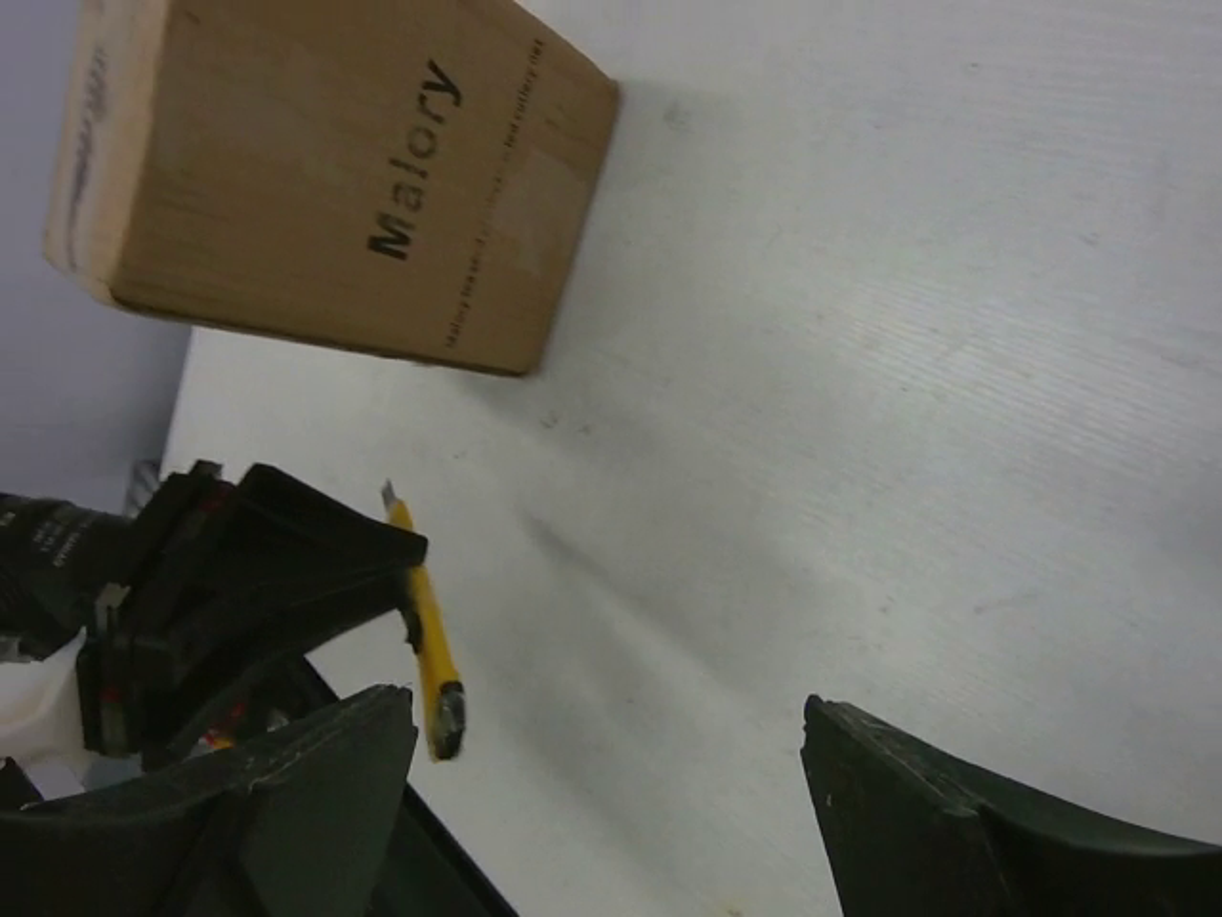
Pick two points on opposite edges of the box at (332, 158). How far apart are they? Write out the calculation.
Actual span ≈ 23.0 cm
Edge pixels: (65, 115), (588, 200)
Span in pixels = √((588 − 65)² + (200 − 115)²) = 530 px
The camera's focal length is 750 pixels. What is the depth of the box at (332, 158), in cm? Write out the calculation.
Distance = focal length × actual span ÷ span in pixels = 750 × 23.0 ÷ 530 = 32.5 cm
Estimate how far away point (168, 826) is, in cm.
6.8
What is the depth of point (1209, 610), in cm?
23.8
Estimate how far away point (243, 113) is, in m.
0.267
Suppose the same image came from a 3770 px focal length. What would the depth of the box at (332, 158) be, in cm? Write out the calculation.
Distance = focal length × actual span ÷ span in pixels = 3770 × 23.0 ÷ 530 = 163.6 cm
